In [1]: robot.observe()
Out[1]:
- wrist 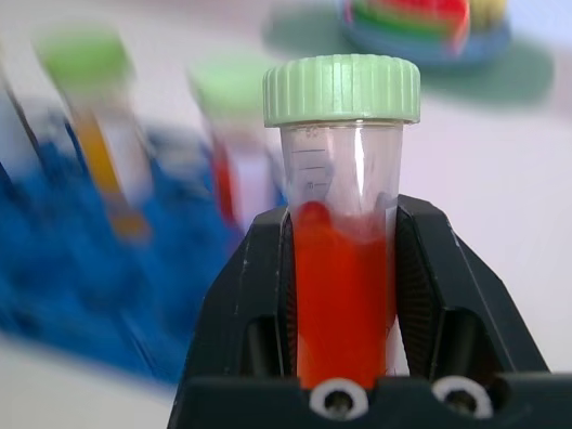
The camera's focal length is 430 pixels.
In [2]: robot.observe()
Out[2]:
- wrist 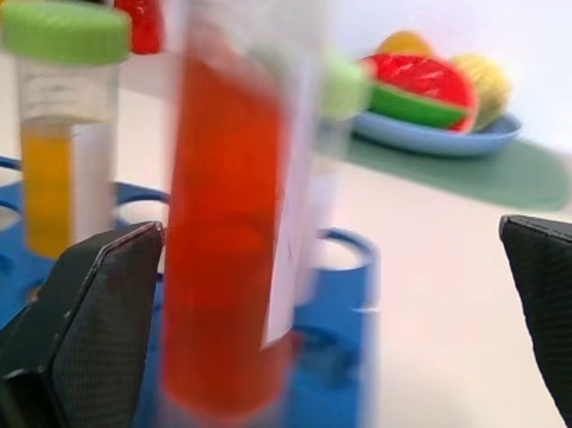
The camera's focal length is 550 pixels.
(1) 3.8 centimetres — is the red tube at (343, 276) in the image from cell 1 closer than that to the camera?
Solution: no
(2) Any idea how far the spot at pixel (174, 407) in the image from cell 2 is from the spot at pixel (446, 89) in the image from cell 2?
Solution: 44.3 centimetres
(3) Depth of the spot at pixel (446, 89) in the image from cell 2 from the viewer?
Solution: 49.3 centimetres
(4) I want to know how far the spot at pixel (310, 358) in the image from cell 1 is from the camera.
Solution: 9.5 centimetres
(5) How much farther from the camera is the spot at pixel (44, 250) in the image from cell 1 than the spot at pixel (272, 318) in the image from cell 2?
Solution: 10.5 centimetres
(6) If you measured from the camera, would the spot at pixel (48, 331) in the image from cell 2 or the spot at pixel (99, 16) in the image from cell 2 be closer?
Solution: the spot at pixel (48, 331) in the image from cell 2
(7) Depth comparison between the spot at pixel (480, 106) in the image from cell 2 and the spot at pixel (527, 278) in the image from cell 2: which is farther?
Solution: the spot at pixel (480, 106) in the image from cell 2
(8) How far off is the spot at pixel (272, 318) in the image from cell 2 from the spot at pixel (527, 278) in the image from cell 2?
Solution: 4.7 centimetres
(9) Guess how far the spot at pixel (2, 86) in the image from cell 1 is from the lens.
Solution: 21.0 centimetres
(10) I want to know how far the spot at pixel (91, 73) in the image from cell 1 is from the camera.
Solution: 17.5 centimetres
